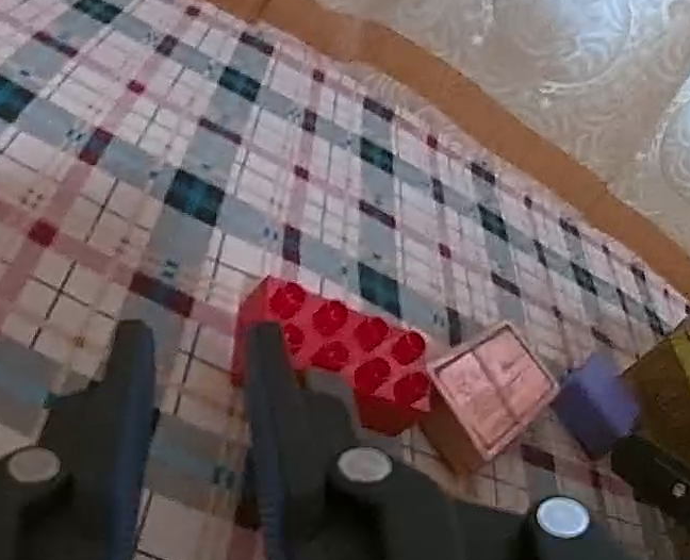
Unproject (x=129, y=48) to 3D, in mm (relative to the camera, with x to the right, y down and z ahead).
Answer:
(-101, -110, 283)

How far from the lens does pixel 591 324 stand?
1.240ft

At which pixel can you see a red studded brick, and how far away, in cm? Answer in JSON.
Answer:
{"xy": [350, 350], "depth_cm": 20.6}

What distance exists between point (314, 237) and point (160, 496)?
139mm

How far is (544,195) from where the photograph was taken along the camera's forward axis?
1.507ft

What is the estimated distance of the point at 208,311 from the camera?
0.207 meters

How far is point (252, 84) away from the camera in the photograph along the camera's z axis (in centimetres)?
33.1

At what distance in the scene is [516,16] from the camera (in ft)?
1.304

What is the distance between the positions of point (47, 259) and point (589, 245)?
1.280 ft

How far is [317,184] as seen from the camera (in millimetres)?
297

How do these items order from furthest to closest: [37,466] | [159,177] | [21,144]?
[159,177] > [21,144] > [37,466]

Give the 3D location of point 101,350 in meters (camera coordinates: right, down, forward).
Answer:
(-0.067, 0.021, 0.172)

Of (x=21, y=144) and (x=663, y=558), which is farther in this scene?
(x=663, y=558)

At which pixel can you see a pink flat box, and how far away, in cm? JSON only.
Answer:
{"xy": [491, 390], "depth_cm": 24.1}

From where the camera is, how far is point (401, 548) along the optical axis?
6.9cm

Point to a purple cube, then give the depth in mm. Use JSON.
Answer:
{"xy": [597, 404], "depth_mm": 281}

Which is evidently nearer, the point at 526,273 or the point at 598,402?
the point at 598,402

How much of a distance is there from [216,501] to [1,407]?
0.061m

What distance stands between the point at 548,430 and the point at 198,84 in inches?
9.09

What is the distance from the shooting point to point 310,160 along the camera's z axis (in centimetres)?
30.8
